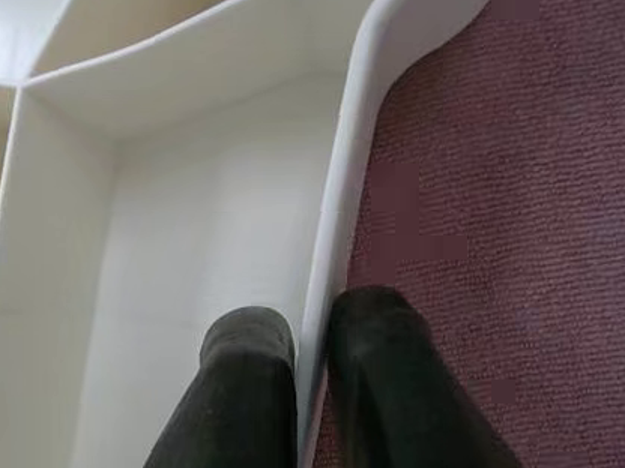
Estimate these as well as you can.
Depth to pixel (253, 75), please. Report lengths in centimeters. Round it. 13 cm
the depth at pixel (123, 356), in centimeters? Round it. 14 cm
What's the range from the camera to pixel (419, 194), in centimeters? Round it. 12 cm
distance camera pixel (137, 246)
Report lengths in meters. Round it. 0.14 m
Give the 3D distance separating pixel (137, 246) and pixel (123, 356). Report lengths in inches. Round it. 1 in
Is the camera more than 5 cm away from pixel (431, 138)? Yes
